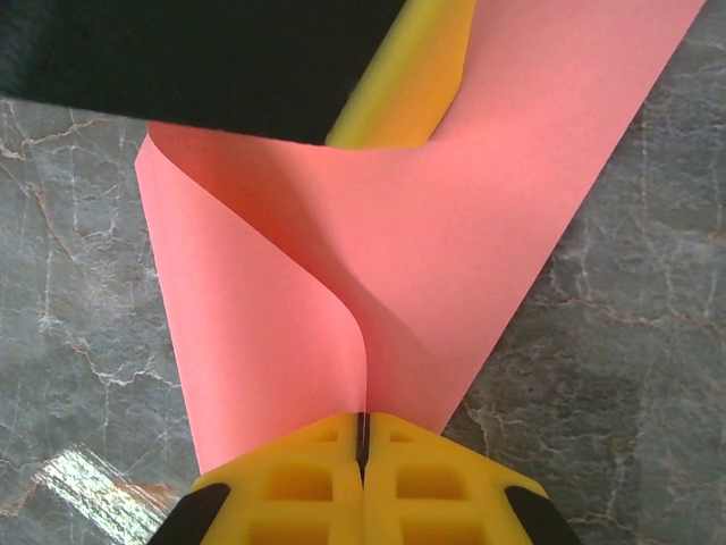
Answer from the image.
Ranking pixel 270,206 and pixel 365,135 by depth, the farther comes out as pixel 270,206.
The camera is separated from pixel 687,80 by 3.1 inches.
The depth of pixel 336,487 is 2.5 inches.
